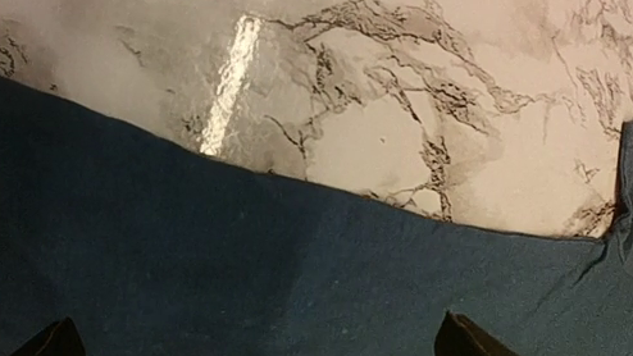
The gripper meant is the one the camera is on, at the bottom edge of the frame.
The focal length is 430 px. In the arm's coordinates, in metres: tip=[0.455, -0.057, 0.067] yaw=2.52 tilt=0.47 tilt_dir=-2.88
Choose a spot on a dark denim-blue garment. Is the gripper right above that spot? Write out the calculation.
Dark denim-blue garment: at (231, 295)
Spot straight below the gripper: (208, 263)
Error right in the image: about 0.008 m
Error up in the image: about -0.014 m
Image right, in the arm's axes = (cos(yaw), sin(yaw)) = (cos(2.52), sin(2.52)) = (-0.813, 0.582)
Image up, in the arm's axes = (-sin(yaw), cos(yaw)) = (-0.582, -0.813)
Move = error right * image right + error up * image up = 0.008 * (-0.813, 0.582) + (-0.014) * (-0.582, -0.813) = (0.002, 0.016) m
Goal = tip + move = (0.455, -0.057) + (0.002, 0.016) = (0.457, -0.041) m
Distance to move = sqrt(0.002^2 + 0.016^2) = 0.016 m
Lined up (within 0.02 m)? 0.016 < 0.02, so yes
